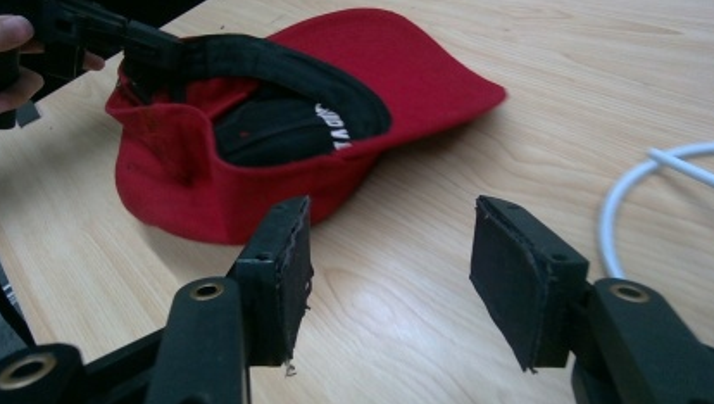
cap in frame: Yes.
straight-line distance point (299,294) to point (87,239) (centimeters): 23.7
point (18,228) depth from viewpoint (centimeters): 27.7
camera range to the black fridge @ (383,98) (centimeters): No black fridge visible.
